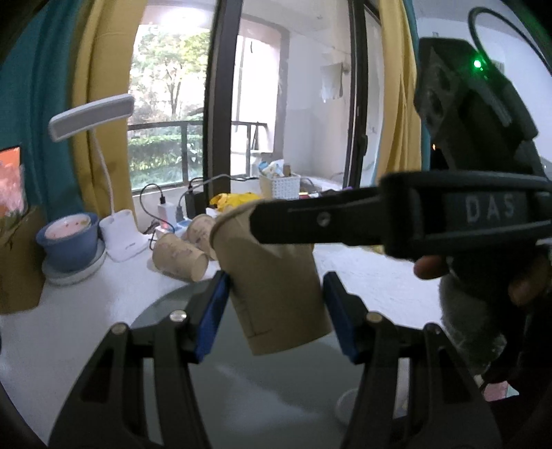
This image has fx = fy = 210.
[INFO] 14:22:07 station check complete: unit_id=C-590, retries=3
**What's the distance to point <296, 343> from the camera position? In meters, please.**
~0.093 m.

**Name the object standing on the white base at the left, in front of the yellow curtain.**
It is a white desk lamp.

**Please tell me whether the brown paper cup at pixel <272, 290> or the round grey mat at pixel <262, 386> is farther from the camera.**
The round grey mat.

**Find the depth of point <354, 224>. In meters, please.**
~0.063 m.

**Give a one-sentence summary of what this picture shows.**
A black gripper holds a brown paper cup above a white table, with more cups, a lamp and a plant pot near a window with yellow and teal curtains.

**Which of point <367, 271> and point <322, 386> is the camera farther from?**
Point <367, 271>.

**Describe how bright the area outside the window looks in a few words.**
Very bright, partly washed out.

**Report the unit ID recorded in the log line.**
C-590

